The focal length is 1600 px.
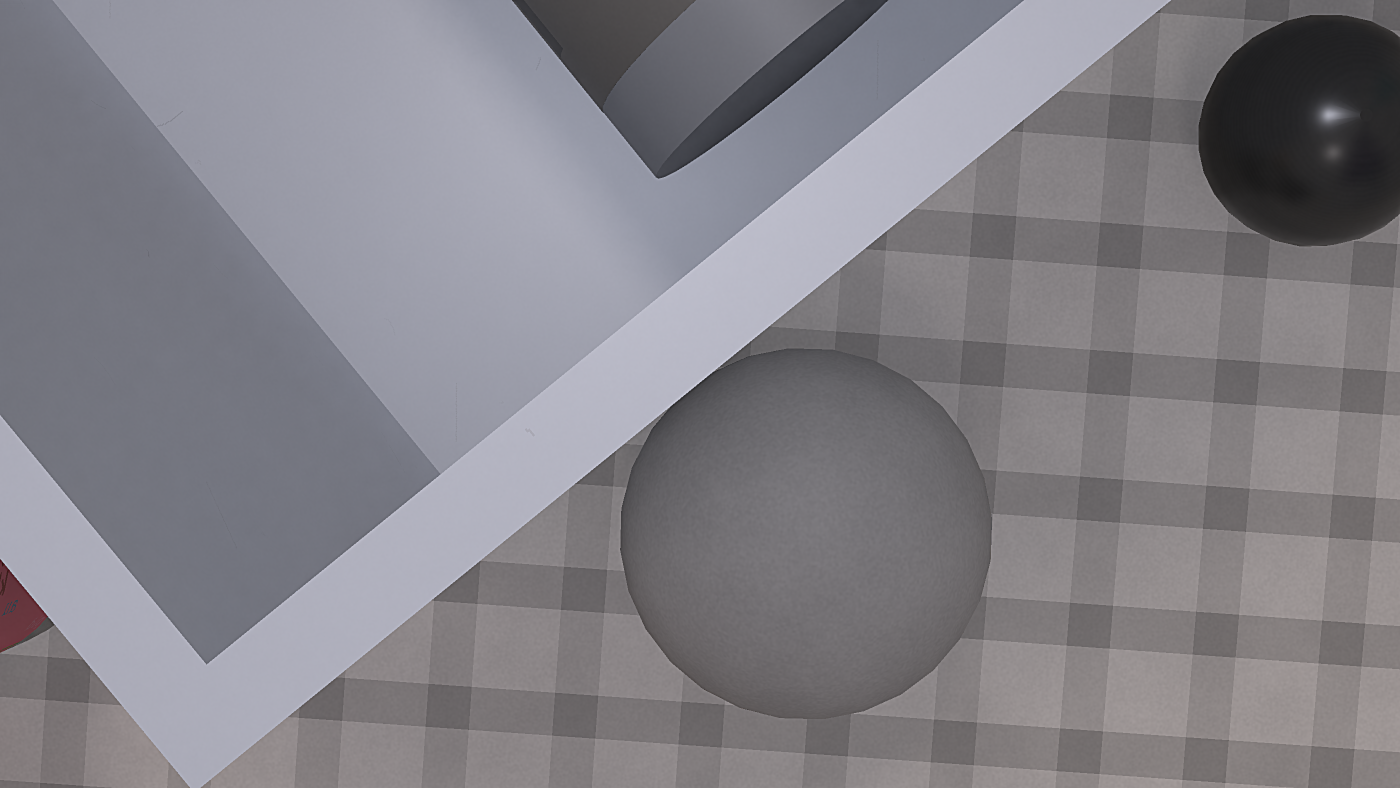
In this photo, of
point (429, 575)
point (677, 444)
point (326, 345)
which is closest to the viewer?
point (429, 575)

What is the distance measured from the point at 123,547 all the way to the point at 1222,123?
21.4 cm

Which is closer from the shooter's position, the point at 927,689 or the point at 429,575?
the point at 429,575

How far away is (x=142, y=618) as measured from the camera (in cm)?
15.2

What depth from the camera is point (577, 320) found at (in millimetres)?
318

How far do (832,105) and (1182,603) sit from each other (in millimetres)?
123

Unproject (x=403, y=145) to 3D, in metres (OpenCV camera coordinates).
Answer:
(-0.059, -0.049, 0.317)

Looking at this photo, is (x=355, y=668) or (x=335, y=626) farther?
(x=355, y=668)

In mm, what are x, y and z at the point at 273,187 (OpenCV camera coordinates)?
(-85, -41, 317)

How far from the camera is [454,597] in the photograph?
0.322 m

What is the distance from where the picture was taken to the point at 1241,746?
1.064 ft

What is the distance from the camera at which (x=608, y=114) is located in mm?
282

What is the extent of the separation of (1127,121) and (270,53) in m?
0.171

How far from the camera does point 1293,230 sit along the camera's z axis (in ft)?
0.960

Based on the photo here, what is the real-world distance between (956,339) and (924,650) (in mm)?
77

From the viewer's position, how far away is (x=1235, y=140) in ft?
0.950

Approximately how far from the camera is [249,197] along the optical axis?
317 mm

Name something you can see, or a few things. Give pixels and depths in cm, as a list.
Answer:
- ball [806,533]: 25.6 cm
